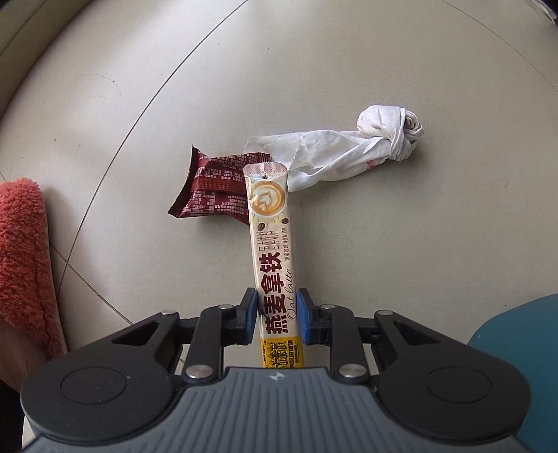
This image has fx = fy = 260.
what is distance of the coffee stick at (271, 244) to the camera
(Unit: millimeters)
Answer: The camera is 141 mm from the coffee stick at (271, 244).
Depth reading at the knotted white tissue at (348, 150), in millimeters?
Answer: 177 mm.
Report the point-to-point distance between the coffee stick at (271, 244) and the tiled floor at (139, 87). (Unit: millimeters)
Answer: Estimated: 237 mm.
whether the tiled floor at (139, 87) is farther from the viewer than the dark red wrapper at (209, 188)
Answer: yes
